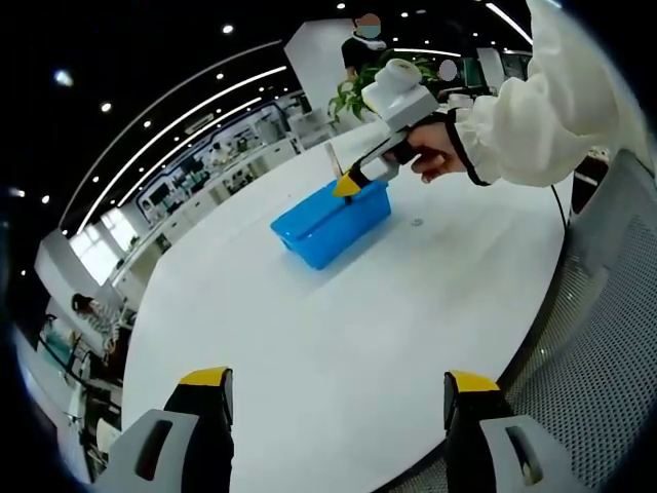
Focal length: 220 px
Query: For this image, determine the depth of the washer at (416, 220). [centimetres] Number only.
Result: 29.8
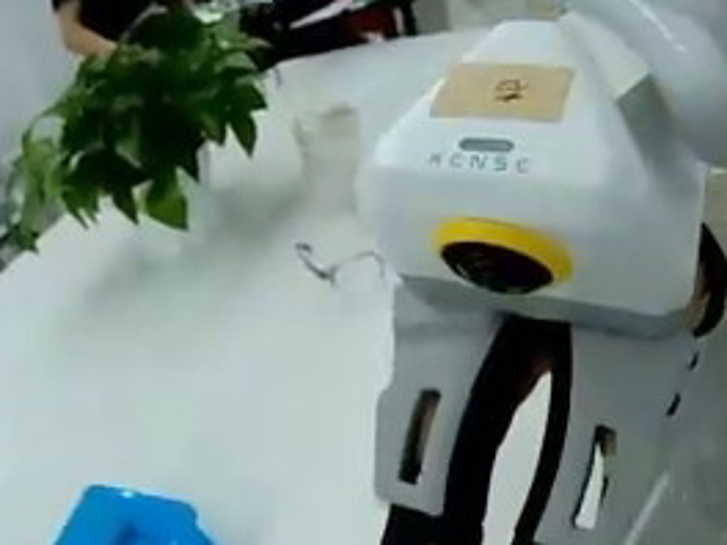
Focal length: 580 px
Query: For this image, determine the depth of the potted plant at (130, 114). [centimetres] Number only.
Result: 62.9
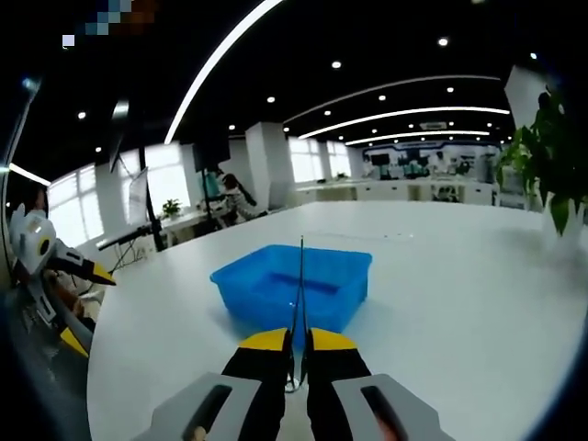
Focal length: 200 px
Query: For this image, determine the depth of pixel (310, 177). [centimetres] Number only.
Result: 524.8
